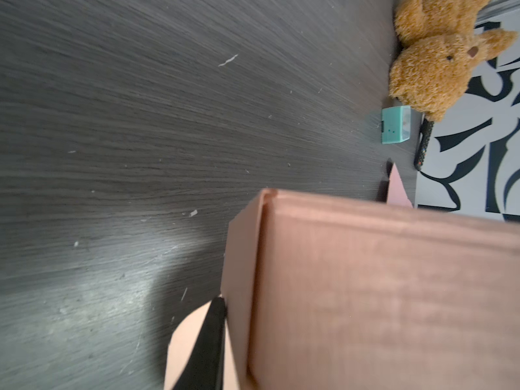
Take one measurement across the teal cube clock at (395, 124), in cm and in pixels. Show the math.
Physical span ≈ 5.5 cm
Opposite edges: (381, 124), (410, 124)
Span in the image = 410 - 381 = 29 px
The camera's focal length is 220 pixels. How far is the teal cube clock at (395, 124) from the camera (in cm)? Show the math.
Depth = focal length * physical span / span in the image = 220 * 5.5 / 29 = 41.7 cm
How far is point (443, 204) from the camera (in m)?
0.61
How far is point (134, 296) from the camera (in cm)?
14.1
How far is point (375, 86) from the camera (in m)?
0.37
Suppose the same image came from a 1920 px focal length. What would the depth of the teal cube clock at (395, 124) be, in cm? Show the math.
Depth = focal length * physical span / span in the image = 1920 * 5.5 / 29 = 364.1 cm
